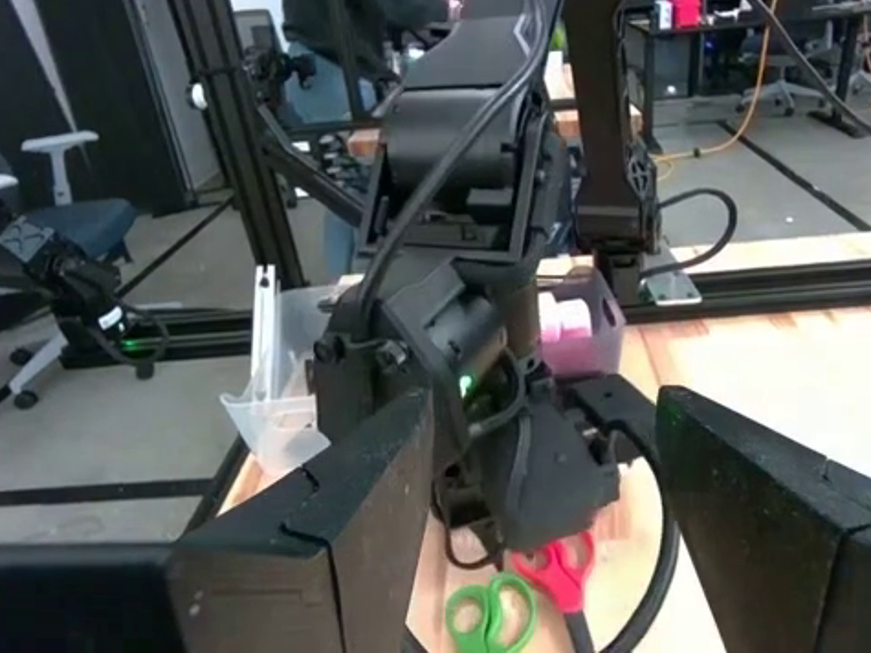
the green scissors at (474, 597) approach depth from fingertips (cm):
20.1
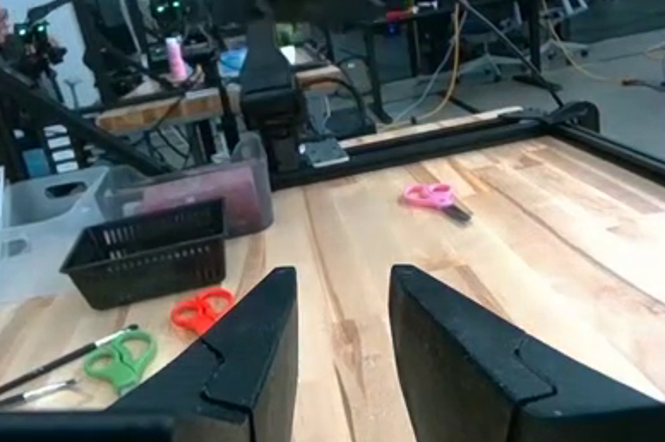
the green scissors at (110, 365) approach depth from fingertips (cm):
26.1
